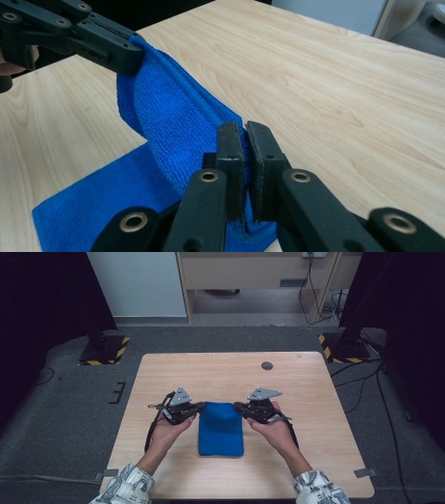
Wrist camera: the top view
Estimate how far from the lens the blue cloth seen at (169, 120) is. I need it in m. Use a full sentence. From the lens, the blue cloth seen at (169, 120) is about 0.141 m away.
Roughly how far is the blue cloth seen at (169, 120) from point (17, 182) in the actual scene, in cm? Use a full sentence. The 3D distance between the blue cloth seen at (169, 120) and point (17, 182) comes to 20.4 cm.
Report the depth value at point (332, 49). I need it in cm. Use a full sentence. From the viewpoint of this photo, point (332, 49) is 34.2 cm away.
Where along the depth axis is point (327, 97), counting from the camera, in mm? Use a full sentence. The camera sees point (327, 97) at a depth of 271 mm.
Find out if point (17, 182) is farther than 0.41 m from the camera No
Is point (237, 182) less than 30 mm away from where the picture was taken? No
